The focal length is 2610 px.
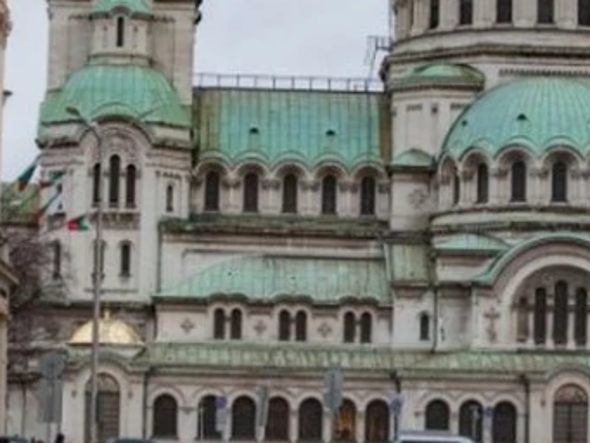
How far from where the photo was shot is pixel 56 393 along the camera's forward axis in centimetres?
5033

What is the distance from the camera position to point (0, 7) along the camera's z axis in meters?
62.7

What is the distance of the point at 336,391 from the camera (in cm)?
6005

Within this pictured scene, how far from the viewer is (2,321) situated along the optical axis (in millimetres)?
60390

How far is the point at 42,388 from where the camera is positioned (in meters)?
49.9

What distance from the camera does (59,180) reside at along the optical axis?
65541 millimetres
